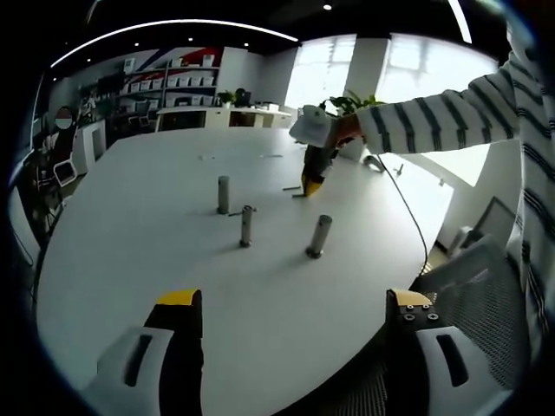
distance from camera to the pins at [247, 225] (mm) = 241
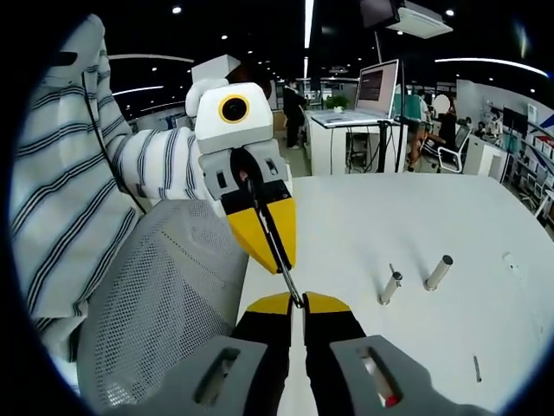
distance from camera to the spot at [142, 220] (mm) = 197
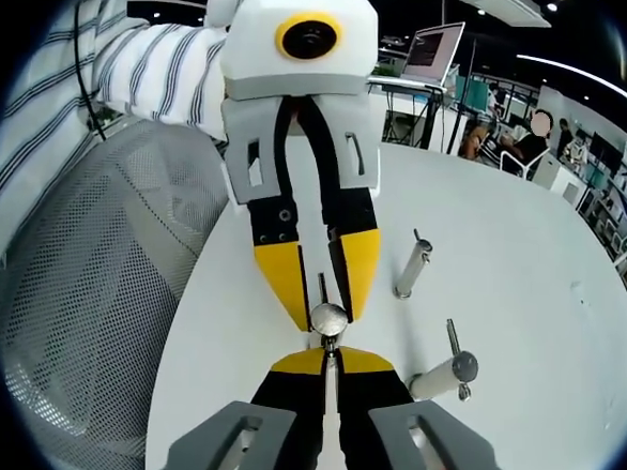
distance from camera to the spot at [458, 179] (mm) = 403
